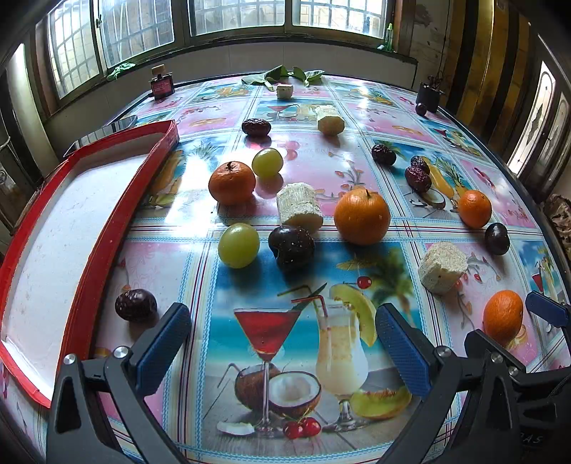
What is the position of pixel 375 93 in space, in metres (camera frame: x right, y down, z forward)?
(0.202, -0.326, 0.374)

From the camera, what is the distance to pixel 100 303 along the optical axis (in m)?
0.11

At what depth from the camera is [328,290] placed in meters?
0.12

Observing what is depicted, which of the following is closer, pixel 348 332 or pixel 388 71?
pixel 348 332

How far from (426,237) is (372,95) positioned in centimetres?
38.6

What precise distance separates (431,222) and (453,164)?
0.480ft

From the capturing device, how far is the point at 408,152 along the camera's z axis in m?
0.22

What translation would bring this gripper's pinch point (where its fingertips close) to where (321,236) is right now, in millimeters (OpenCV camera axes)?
(25, -38, 12)

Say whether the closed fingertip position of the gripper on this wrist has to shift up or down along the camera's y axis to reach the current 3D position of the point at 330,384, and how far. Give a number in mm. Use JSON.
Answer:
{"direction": "down", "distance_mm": 34}

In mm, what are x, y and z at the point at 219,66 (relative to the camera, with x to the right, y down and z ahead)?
(-344, -944, 870)

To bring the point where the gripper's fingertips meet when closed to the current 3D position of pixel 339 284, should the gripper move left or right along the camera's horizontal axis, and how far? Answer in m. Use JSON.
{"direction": "right", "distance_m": 0.032}

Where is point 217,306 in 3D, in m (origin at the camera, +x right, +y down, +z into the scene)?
(-0.036, 0.035, 0.114)

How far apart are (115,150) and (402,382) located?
14.66 inches

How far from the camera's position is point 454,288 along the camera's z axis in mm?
117

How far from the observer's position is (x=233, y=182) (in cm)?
14.1

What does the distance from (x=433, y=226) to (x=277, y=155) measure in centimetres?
13.9

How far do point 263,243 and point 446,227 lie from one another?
0.497ft

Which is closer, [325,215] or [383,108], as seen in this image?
[325,215]

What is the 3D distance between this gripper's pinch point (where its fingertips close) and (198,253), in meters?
0.06

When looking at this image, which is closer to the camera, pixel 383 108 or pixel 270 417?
pixel 270 417

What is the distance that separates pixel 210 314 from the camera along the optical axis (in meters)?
0.11

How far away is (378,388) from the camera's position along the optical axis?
3.34 inches

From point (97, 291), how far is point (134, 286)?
0.089 feet

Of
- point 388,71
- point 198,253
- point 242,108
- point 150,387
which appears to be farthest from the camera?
point 388,71

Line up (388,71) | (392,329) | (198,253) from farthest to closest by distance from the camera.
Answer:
(388,71)
(198,253)
(392,329)

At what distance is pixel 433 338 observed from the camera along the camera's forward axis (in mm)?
99

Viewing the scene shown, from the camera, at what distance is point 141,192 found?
0.505ft
